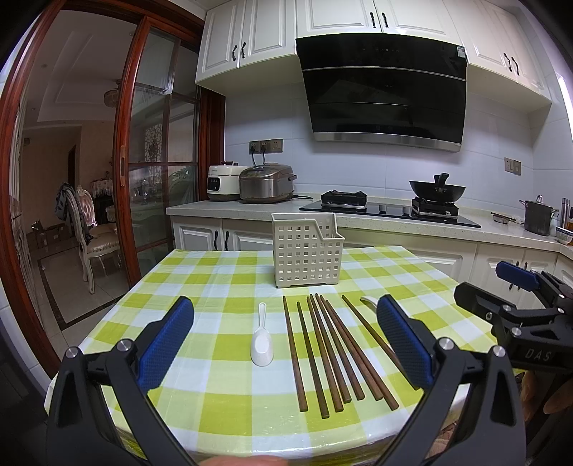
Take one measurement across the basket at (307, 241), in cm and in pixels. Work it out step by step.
True size ≈ 14.5 cm
Opposite edges: (273, 250), (342, 248)
Apparent size = sqrt((342 - 273)^2 + (250 - 248)^2) = 69 px
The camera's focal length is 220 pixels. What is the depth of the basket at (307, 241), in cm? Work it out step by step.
Distance = focal length * true size / apparent size = 220 * 14.5 / 69 = 46.2 cm
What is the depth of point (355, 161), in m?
1.26
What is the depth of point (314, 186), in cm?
140.3
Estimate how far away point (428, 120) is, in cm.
89.4
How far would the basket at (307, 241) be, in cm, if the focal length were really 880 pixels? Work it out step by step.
Distance = focal length * true size / apparent size = 880 * 14.5 / 69 = 184.9 cm
